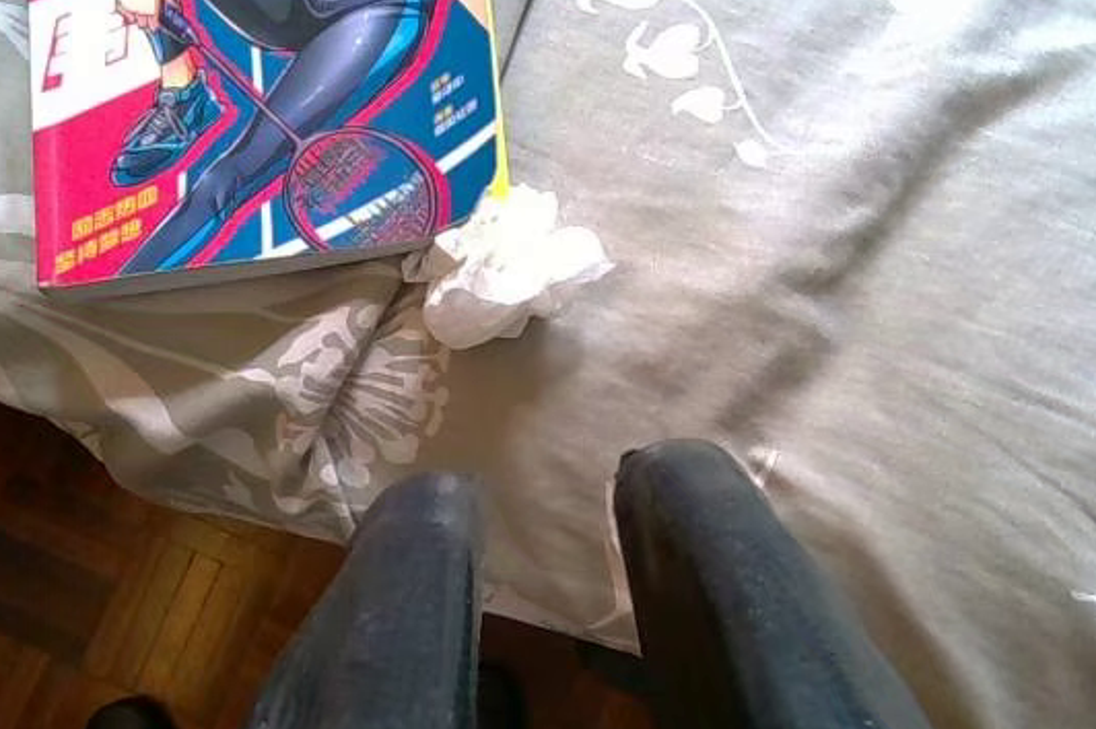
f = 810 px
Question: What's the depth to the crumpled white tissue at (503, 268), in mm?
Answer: Approx. 199 mm

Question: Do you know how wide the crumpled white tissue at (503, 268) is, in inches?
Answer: Approx. 1.2 in

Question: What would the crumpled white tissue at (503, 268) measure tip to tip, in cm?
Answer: Approx. 4.4 cm

